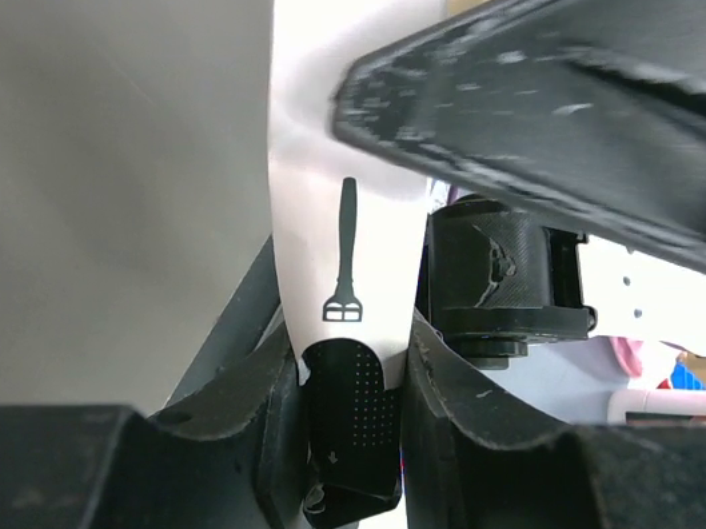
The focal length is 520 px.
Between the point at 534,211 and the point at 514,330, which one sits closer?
the point at 534,211

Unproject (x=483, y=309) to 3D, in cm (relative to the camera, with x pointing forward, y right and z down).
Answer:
(24.5, 6.1, 2.1)

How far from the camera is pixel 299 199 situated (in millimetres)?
99

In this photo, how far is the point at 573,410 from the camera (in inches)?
22.70

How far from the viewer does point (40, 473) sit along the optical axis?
32 mm

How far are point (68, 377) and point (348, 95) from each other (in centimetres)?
21.1

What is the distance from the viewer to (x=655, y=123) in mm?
77

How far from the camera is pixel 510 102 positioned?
3.04 inches

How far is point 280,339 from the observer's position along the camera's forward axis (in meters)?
0.11

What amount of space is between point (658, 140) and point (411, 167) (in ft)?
0.12

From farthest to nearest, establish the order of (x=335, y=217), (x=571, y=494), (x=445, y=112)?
(x=335, y=217)
(x=445, y=112)
(x=571, y=494)

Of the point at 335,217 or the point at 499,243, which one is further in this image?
the point at 499,243

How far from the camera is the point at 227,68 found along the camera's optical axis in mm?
313

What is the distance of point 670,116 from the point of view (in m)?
0.08

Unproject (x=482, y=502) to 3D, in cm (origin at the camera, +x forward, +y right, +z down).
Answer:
(5.4, 1.3, 2.4)

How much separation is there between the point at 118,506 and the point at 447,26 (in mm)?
72

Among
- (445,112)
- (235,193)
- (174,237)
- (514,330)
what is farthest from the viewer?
(235,193)

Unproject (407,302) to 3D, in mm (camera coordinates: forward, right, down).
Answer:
(104, 11, 8)

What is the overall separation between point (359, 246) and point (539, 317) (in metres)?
0.17

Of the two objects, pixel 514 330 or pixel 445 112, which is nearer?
pixel 445 112

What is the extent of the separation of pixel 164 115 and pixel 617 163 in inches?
10.07

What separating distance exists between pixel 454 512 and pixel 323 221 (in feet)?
0.18

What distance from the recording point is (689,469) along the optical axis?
1.25 inches
